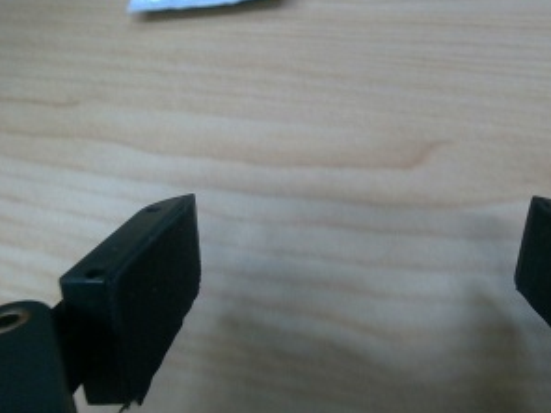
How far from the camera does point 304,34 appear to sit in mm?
168

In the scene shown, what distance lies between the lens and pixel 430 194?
124 millimetres

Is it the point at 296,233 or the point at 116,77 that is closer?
the point at 296,233

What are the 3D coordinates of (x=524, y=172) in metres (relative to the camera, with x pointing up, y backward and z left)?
(0.011, -0.124, -0.081)

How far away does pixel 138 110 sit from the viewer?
157 millimetres

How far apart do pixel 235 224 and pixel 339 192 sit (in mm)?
34

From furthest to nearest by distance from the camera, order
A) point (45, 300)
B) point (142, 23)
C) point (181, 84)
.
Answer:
point (142, 23) → point (181, 84) → point (45, 300)

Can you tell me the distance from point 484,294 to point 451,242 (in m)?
0.017

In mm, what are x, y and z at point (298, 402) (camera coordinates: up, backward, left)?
(-48, -100, -6)

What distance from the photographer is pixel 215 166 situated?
0.457ft

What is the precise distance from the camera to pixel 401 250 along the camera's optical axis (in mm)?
116

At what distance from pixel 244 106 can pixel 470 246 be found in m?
0.092

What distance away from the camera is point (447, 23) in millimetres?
163

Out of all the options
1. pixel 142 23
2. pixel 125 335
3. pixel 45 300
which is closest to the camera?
pixel 125 335

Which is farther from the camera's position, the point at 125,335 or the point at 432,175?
the point at 432,175

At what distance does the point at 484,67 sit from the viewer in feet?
0.486

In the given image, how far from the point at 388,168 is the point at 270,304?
58mm

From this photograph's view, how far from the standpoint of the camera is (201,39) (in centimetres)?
17.3

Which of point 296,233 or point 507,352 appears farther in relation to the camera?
point 296,233

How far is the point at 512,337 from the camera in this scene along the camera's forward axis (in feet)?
0.329

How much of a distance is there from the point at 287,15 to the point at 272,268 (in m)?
0.116

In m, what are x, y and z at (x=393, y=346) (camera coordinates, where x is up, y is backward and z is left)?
(-0.037, -0.103, -0.031)

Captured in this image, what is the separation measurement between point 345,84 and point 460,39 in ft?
0.176
